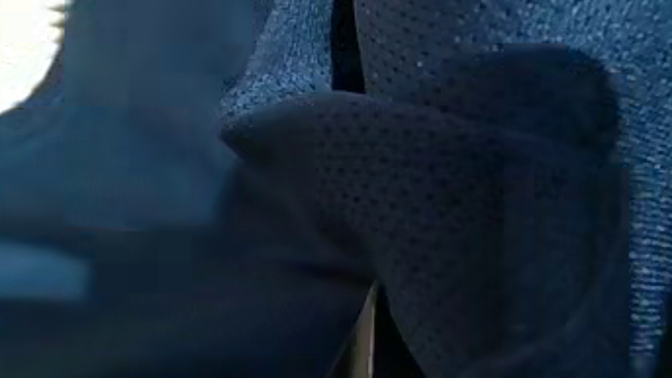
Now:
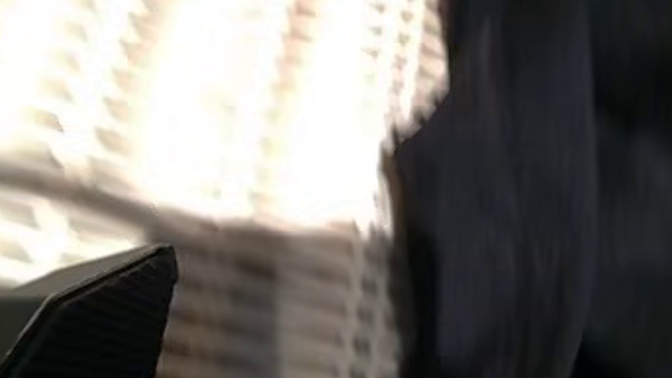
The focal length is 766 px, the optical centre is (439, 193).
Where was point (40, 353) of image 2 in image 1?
on the gripper
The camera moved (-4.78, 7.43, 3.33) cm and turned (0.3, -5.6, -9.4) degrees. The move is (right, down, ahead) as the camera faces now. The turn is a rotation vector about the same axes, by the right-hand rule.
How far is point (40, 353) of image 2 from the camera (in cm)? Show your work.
Match in image 1: it moves with the camera, so can't triangulate
Depth ~ 7.1 cm
